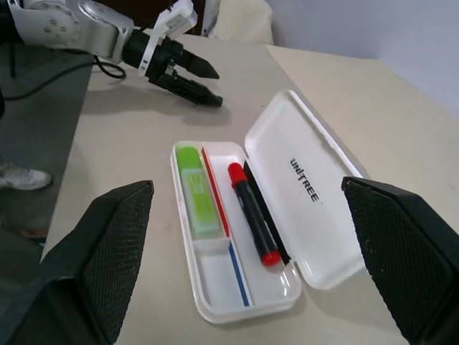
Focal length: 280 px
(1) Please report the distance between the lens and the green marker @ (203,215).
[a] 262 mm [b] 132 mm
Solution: a
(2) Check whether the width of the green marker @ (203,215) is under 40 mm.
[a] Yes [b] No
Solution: a
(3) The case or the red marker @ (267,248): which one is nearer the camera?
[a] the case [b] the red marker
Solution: b
